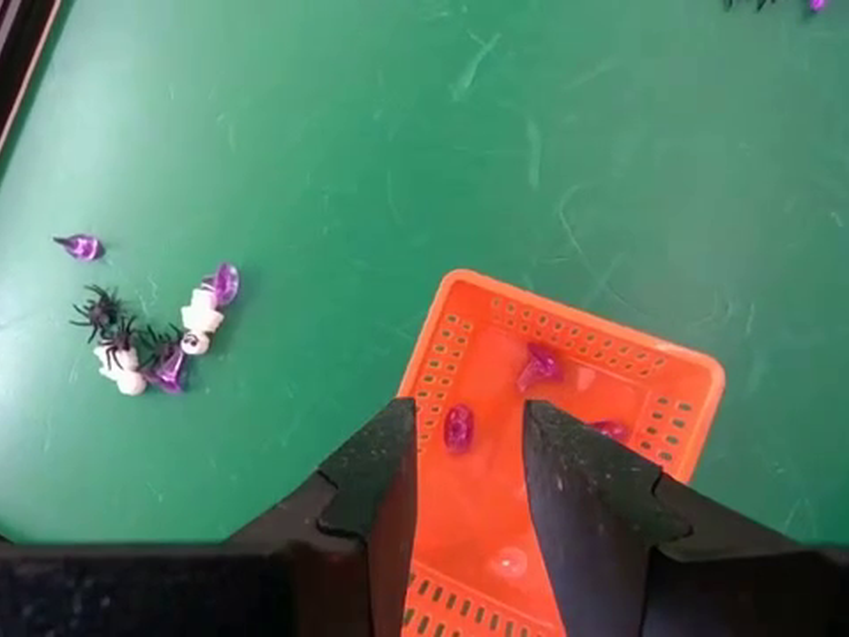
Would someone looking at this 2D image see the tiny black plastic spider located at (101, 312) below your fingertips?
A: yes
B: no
B
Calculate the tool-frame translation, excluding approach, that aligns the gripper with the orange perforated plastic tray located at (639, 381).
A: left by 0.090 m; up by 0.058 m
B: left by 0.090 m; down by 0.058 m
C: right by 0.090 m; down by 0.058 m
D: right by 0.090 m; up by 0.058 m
C
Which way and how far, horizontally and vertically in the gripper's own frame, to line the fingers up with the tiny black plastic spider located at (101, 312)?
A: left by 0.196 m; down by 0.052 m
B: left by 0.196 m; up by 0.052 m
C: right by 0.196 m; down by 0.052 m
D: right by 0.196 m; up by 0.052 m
A
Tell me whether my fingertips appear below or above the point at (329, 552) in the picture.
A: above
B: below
A
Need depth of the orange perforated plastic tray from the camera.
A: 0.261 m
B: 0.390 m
A
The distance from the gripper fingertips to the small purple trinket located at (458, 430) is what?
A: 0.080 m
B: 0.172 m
B
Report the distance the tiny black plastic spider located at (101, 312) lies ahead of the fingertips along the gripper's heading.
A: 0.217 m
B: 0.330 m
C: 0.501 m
A
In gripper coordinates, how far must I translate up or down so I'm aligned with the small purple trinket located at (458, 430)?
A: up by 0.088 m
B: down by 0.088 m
B
